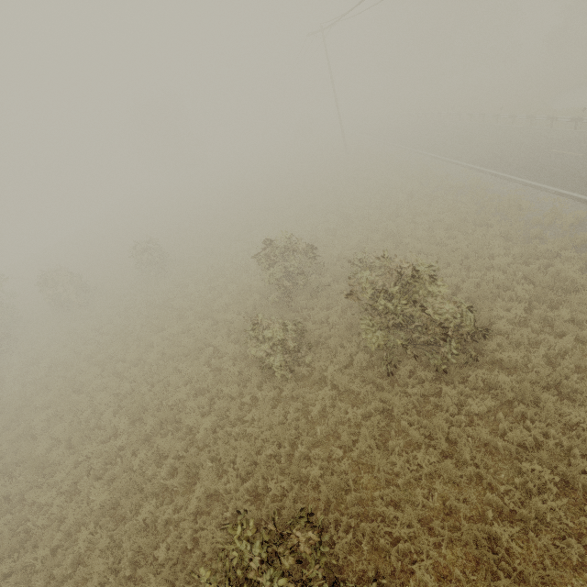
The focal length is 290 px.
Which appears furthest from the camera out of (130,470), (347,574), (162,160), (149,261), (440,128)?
(162,160)

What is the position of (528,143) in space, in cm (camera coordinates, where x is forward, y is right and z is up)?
(2053, 1646, 1049)

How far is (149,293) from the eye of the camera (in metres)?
20.3

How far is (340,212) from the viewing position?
65.8 ft

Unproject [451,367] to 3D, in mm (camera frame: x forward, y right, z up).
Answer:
(8281, 4464, -2083)

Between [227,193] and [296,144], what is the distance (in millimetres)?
22198

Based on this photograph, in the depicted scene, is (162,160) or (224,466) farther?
(162,160)

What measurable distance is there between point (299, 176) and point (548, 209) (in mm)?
24215

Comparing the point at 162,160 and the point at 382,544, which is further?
the point at 162,160

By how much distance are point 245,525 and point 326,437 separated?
4.11m

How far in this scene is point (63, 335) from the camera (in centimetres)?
1808

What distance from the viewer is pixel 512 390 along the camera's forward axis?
26.2 feet

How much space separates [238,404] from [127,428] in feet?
14.0

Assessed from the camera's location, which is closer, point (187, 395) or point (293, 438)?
point (293, 438)

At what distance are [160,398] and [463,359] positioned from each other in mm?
10882

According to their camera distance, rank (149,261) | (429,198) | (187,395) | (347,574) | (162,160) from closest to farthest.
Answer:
(347,574) → (187,395) → (429,198) → (149,261) → (162,160)

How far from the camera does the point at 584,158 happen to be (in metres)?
16.3

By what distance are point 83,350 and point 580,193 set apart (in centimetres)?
2669

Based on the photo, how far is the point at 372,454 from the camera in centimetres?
723
